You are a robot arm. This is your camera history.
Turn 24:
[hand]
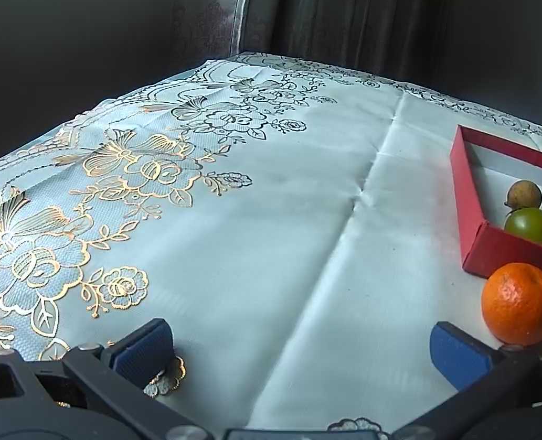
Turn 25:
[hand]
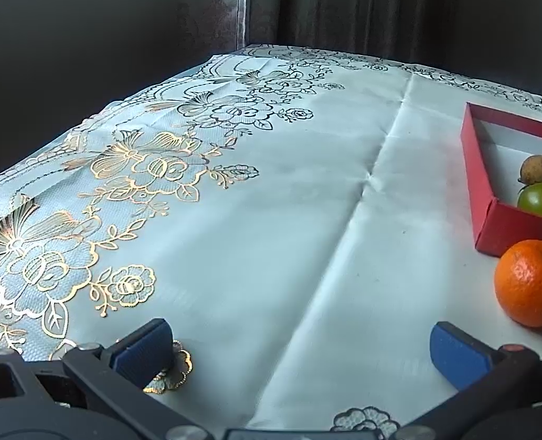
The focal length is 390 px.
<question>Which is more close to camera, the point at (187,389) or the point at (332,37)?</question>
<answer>point at (187,389)</answer>
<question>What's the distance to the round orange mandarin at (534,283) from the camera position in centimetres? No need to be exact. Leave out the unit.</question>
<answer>15</answer>
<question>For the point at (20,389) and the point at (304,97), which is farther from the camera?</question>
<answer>point at (304,97)</answer>
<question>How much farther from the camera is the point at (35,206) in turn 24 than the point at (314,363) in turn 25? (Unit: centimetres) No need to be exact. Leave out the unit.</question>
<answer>7</answer>
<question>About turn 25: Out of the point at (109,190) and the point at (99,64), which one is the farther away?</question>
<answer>point at (99,64)</answer>
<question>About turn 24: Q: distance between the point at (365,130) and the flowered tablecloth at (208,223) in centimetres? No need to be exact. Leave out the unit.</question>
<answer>22</answer>
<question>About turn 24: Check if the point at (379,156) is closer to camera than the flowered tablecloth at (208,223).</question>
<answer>no</answer>
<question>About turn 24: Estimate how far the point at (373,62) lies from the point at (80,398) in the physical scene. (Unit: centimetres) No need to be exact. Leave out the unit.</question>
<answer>101</answer>
